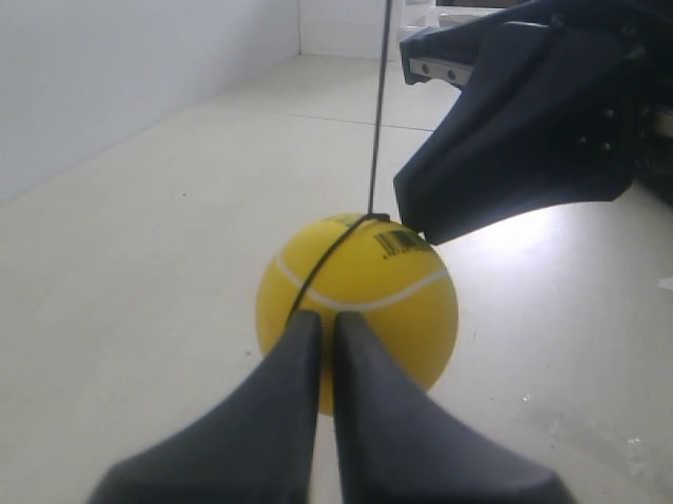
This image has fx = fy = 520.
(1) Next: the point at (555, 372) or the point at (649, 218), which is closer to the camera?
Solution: The point at (555, 372).
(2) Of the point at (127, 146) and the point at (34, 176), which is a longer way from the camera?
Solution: The point at (127, 146).
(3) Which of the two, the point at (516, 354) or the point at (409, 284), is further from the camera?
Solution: The point at (516, 354).
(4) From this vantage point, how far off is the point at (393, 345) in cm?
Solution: About 12.8 cm.
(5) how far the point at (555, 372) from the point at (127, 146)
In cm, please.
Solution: About 58.7 cm.
